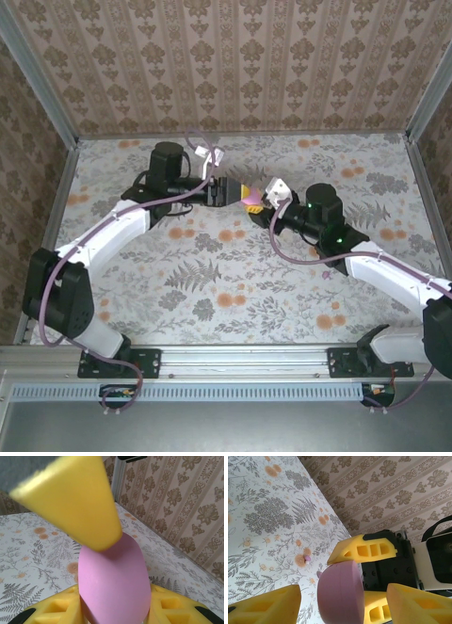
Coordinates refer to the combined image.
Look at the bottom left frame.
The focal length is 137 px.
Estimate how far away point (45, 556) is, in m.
0.404
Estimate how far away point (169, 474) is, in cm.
53.4
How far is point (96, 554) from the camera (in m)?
0.082
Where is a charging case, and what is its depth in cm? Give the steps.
Position in the image: (113, 582)
Opposite edges: (78, 580), (148, 577)
Size in pixels = √((148 - 78)² + (580 - 577)²) = 70 px
True size ≈ 4.0 cm
Depth = focal length · true size / size in pixels = 137 · 4.0 / 70 = 7.8 cm
